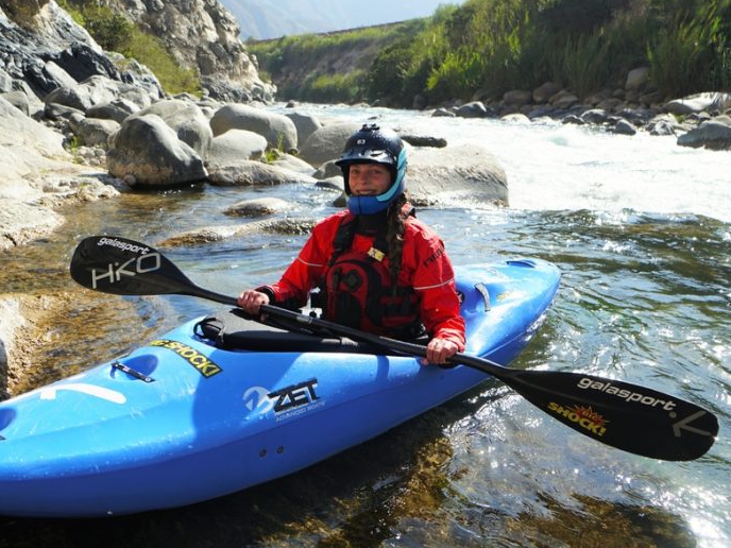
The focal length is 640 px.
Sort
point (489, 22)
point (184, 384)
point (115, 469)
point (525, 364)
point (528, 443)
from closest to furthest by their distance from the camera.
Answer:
point (115, 469)
point (184, 384)
point (528, 443)
point (525, 364)
point (489, 22)

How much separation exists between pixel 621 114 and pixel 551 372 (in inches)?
584

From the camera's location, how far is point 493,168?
8285 millimetres

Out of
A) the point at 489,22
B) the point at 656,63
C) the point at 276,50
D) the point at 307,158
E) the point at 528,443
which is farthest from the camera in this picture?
the point at 276,50

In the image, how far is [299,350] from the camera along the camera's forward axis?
264 centimetres

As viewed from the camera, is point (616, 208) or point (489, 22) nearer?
point (616, 208)

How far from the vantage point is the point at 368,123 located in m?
3.12

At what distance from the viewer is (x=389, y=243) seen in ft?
9.52

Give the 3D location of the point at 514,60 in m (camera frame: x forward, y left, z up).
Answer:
(21.41, -4.94, 7.12)

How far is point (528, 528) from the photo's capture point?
2303mm

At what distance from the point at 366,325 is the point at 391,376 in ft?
1.17

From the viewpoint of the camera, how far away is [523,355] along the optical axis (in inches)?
150

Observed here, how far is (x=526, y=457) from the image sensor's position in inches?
109

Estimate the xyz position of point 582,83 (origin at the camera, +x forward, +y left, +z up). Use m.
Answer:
(18.92, -6.31, 5.57)

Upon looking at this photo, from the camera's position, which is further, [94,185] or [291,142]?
[291,142]

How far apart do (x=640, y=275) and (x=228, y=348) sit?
3683 millimetres

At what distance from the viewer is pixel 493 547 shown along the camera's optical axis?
7.19 feet

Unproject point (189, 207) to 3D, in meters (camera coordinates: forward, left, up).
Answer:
(7.26, 2.04, 0.77)

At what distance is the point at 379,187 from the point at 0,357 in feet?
6.46

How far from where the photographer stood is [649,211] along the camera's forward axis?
733cm

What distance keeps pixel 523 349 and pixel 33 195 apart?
17.9 feet

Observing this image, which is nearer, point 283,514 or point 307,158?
point 283,514

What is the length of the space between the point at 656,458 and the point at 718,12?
53.4 feet
